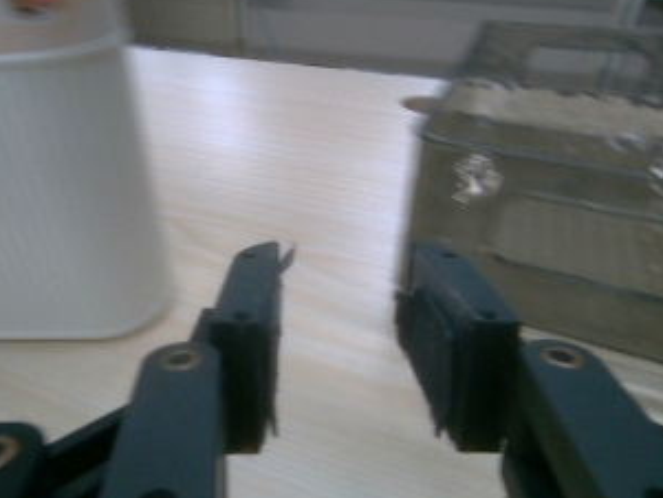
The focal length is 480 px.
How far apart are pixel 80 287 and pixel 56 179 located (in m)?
0.049

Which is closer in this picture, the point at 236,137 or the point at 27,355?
the point at 27,355

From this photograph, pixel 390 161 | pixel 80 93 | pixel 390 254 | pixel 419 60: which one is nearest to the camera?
pixel 80 93

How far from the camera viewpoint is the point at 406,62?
1.545m

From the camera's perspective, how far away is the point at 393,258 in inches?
10.26

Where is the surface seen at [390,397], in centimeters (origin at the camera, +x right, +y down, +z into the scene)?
(2.3, 5.8, 18.8)

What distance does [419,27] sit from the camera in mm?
1474

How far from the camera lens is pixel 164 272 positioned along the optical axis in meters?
0.221

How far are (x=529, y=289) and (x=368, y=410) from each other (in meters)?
0.095

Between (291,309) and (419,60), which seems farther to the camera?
(419,60)

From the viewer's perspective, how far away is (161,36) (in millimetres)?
1879

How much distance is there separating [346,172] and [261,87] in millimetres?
201

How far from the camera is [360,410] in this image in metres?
0.183

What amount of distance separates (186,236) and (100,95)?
118 millimetres

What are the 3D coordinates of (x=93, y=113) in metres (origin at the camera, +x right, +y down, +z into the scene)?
(-0.084, -0.048, 0.163)

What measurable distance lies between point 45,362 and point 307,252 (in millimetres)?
135

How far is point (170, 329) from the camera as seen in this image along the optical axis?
21.4 cm

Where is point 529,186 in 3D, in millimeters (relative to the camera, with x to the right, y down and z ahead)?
(80, -25, 198)

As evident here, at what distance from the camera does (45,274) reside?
0.189 m

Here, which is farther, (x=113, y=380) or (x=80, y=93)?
(x=113, y=380)

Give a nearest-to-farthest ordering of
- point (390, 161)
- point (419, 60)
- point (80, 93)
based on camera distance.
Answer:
point (80, 93) → point (390, 161) → point (419, 60)

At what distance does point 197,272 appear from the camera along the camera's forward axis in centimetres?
24.5

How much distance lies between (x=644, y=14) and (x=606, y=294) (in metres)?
1.393
